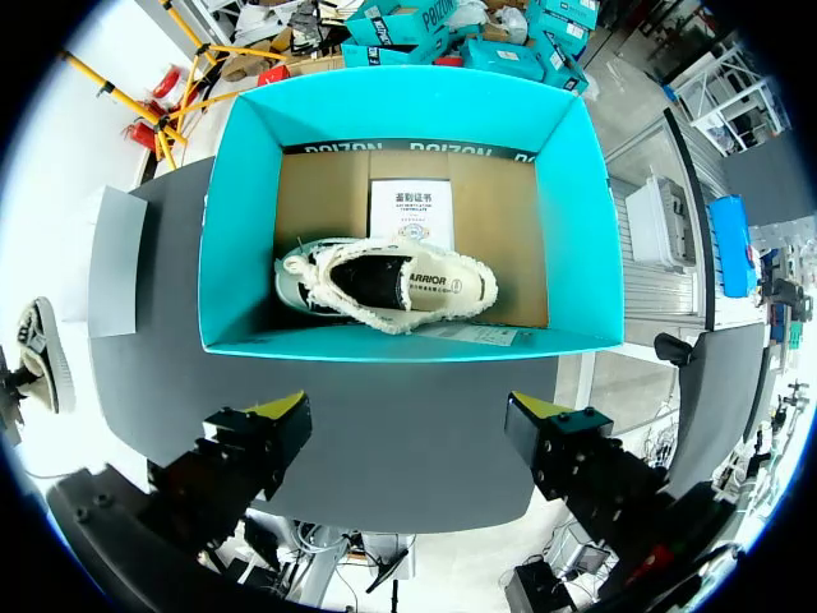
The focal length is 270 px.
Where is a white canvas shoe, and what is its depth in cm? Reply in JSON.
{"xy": [398, 284], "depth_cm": 26.7}
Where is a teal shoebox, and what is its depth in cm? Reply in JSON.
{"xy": [415, 107], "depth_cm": 25.8}
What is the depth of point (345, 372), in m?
0.349
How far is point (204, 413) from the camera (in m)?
0.348
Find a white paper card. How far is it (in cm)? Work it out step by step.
Location: (410, 207)
Edges: (370, 213), (452, 215)
Size in pixels = sqrt((452 - 370)^2 + (215 - 213)^2) = 82 px
Physical size: about 11.0 cm
Distance from the camera = focal length * physical size / size in pixels = 270 * 11.0 / 82 = 36.2 cm
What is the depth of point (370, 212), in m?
0.346
